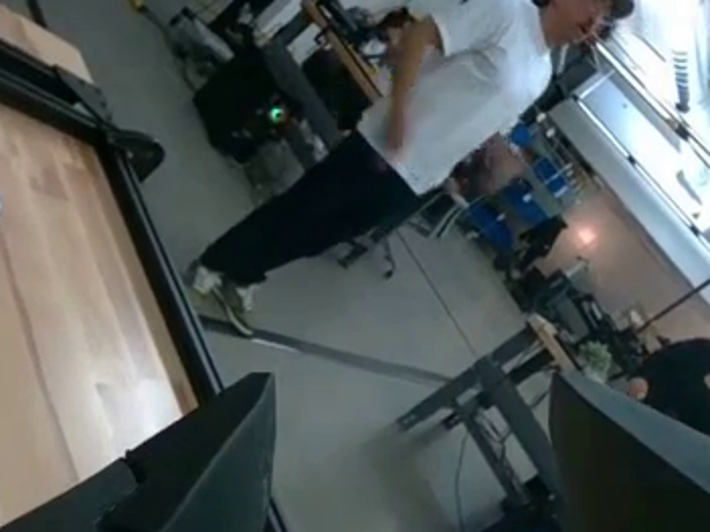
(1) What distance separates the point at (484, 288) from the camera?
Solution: Approx. 4.67 m.
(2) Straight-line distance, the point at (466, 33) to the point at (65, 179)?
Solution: Approx. 1.54 m.
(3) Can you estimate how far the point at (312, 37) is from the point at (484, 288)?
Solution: Approx. 2.05 m.
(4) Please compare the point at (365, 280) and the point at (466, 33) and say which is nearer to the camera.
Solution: The point at (466, 33).
